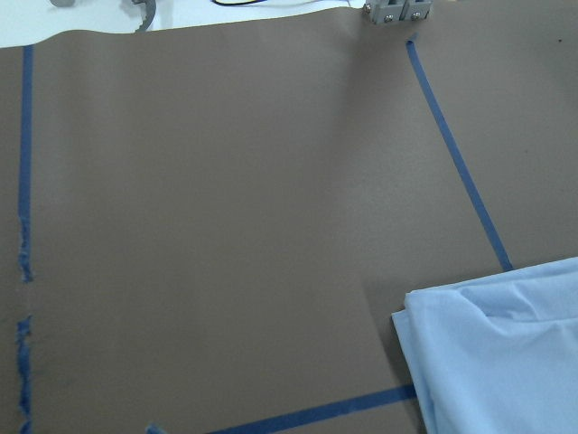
From where the picture was taken, the point at 218,277 is about 34.6 cm away.
The range from the camera to the point at 55,252 is 34.5 cm.
The point at 132,372 sits 31.2 cm from the camera.
Of the point at 233,313 and the point at 200,44, nearest the camera position is the point at 233,313.
Between the point at 233,313 and the point at 55,252, the distance is 15.6 cm.
From the viewpoint of this photo, the point at 56,258 is 34.4 cm away.
The point at 558,238 appears at a camera distance of 38.1 cm.
